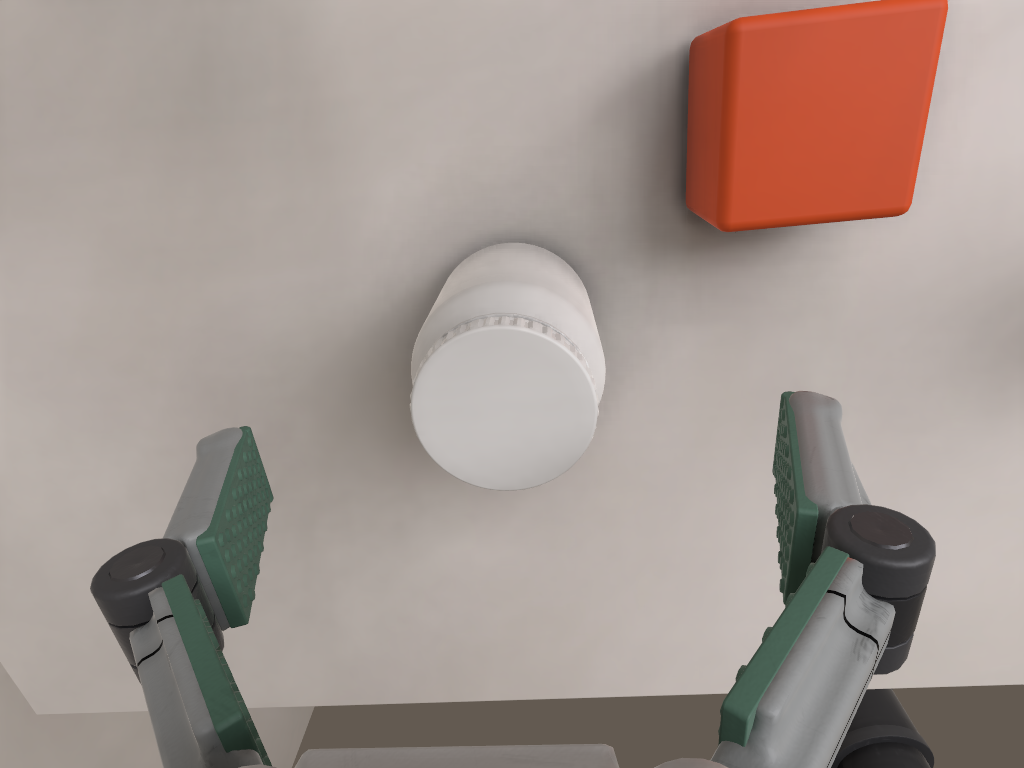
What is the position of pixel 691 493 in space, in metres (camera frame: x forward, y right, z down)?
(0.289, 0.090, 0.055)

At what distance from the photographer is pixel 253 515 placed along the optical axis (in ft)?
0.472

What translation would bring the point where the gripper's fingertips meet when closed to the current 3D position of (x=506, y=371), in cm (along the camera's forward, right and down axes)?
(0.8, -0.1, -2.1)

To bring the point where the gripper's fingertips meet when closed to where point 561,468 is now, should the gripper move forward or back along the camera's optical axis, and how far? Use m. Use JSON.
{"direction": "forward", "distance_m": 0.021}

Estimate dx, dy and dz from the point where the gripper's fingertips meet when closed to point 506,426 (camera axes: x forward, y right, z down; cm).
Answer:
(1.5, -0.1, -0.4)

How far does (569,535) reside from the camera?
0.994 ft

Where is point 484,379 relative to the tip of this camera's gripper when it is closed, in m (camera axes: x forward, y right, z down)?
(0.009, -0.008, -0.018)

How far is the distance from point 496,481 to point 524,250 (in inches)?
3.62

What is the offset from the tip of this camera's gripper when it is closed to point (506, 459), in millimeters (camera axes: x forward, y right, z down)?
(20, -1, 6)

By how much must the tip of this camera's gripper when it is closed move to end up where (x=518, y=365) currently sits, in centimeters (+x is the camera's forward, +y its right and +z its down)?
(0.7, 0.2, -2.2)

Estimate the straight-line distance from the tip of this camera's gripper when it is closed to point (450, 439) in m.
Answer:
0.026

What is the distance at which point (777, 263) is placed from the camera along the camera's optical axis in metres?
0.238

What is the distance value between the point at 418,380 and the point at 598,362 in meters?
0.059

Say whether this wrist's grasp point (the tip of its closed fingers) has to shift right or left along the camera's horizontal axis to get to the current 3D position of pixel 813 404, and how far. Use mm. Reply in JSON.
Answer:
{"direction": "right", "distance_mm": 71}

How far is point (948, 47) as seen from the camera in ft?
0.666

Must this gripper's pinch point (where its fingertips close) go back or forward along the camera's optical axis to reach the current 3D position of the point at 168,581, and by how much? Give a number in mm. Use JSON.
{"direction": "back", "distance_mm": 54}

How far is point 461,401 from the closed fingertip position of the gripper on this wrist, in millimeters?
23

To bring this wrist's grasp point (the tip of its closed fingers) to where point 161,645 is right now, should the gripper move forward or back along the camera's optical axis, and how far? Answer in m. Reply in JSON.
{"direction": "back", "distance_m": 0.060}

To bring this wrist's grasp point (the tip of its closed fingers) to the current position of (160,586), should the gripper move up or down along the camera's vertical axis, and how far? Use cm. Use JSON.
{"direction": "down", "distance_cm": 1.9}

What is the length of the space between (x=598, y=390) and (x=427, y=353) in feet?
0.193
